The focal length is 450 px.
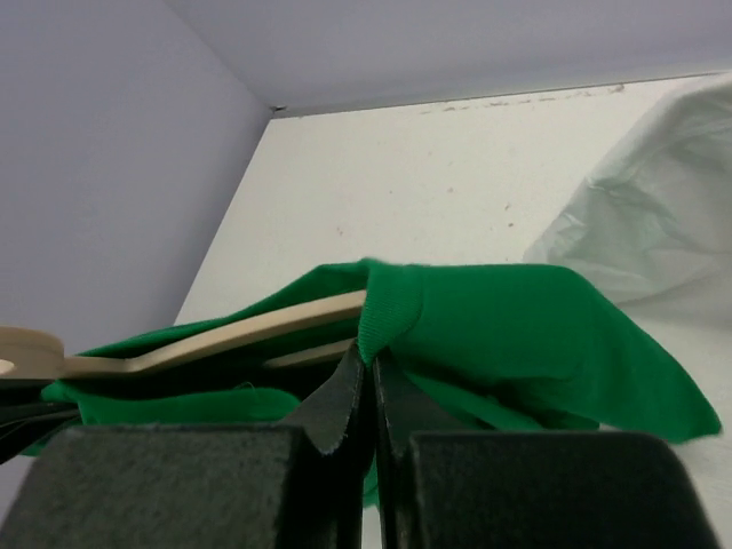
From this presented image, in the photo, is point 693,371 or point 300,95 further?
point 300,95

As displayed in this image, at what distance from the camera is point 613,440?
3.4cm

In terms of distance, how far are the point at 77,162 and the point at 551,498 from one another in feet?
2.801

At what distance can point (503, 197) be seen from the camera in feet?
1.901

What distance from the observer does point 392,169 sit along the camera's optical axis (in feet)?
2.294

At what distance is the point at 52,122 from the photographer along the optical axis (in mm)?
670

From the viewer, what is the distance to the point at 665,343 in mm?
424

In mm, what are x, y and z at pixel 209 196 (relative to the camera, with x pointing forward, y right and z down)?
(902, -332, -172)

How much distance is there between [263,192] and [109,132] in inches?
10.52

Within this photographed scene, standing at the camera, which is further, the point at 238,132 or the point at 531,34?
the point at 238,132

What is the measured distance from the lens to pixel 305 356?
0.184 metres

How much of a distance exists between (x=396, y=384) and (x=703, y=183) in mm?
273

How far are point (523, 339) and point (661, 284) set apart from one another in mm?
334

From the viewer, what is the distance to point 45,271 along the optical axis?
0.690 meters

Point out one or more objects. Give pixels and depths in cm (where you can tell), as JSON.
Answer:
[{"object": "plain bright green cloth t-shirt", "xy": [515, 326], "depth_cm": 14.4}, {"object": "light tan wooden hanger", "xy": [229, 334]}]

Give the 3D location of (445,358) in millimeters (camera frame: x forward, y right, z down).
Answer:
(143, 22, 24)

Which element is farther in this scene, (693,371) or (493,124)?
(493,124)

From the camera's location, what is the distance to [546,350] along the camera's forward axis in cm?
14.8
